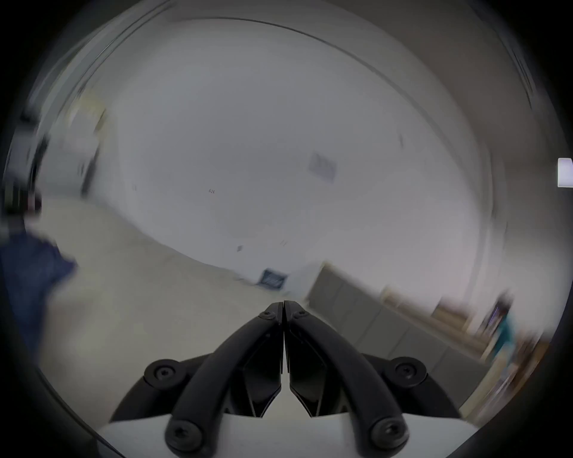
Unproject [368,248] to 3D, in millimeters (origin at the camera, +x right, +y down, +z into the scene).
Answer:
(709, 168, 1359)

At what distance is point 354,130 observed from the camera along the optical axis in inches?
49.81

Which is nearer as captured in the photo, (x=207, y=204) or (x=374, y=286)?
(x=207, y=204)

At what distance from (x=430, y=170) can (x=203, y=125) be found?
2442 millimetres

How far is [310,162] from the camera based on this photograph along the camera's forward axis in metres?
1.200

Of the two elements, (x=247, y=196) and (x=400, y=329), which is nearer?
(x=400, y=329)

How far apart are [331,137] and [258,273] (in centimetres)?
120.0

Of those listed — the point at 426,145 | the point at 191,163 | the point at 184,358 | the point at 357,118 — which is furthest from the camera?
the point at 426,145

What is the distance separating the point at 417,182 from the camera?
1.469 metres

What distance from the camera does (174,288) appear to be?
0.548m

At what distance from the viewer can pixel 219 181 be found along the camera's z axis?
107.1cm

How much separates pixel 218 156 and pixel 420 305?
277.8 centimetres

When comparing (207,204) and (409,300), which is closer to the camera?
(207,204)

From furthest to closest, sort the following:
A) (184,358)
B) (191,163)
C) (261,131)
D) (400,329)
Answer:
1. (261,131)
2. (191,163)
3. (400,329)
4. (184,358)

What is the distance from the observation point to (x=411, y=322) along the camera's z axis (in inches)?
15.61

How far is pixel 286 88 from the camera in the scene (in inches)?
43.96

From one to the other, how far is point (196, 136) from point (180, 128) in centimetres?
17.6

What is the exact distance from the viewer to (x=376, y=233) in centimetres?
136.8

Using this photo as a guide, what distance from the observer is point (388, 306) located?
0.532 metres

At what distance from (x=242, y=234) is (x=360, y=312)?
2.795ft

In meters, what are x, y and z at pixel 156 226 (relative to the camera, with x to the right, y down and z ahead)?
(-0.924, -0.023, 0.975)

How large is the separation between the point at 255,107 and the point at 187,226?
1.025m

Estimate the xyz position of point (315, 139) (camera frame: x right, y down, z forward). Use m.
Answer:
(0.223, -0.702, 1.196)
